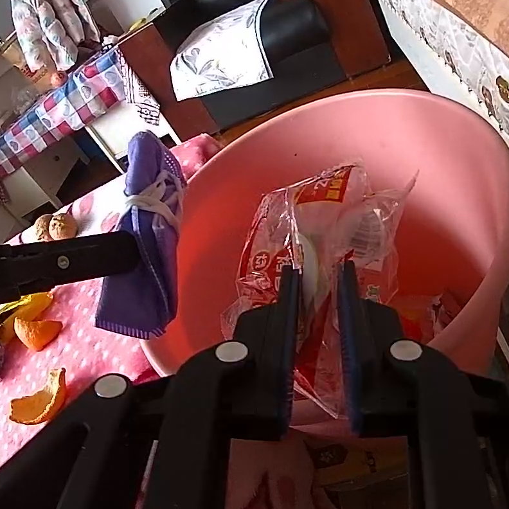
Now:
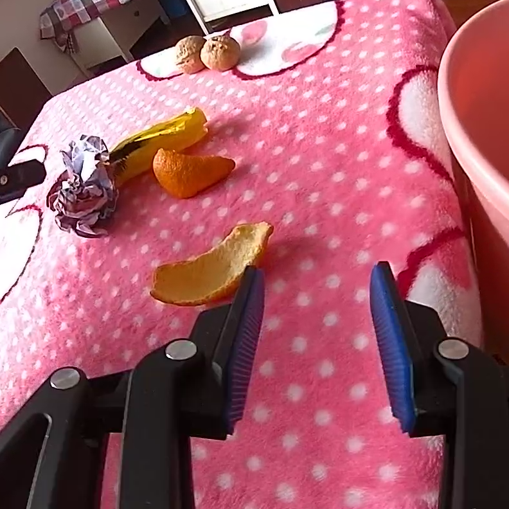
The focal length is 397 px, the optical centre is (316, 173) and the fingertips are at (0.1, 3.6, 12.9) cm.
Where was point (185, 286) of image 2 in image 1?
[31, 412]
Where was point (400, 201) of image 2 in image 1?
[130, 348]
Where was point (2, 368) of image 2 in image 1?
out of view
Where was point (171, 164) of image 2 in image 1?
[22, 329]
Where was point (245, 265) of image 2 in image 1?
[53, 397]
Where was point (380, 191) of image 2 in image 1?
[123, 340]
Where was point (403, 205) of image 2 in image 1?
[130, 351]
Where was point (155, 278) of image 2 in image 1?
[12, 408]
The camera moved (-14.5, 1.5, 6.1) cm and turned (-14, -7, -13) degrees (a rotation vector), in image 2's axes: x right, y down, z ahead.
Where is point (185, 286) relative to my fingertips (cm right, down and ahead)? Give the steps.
Match in image 1: (31, 412)
Lens distortion: too large to triangulate
Depth by eye ~ 18.6 cm
Right of the camera ~ -6.6 cm
Down from the camera ~ 5.7 cm
Offset = (right, down, depth) - fingertips = (-6.6, 5.7, 18.6) - (0.1, 3.6, 12.9) = (-6.7, 2.1, 5.7) cm
Would closing now pinch that exact spot? no
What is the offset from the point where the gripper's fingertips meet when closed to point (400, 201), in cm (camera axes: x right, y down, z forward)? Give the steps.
Match in image 1: (130, 348)
Lens distortion: too large to triangulate
Depth by eye ~ 18.5 cm
Right of the camera = (x - centre x) * depth / focal length = (400 - 316) * 18.5 / 397 = 3.9 cm
Down from the camera = (y - centre y) * depth / focal length = (201 - 173) * 18.5 / 397 = 1.3 cm
Offset = (right, down, depth) - fingertips = (3.9, 1.3, 18.5) - (0.1, 3.6, 12.9) = (3.8, -2.3, 5.6) cm
Would closing now pinch that exact spot? no
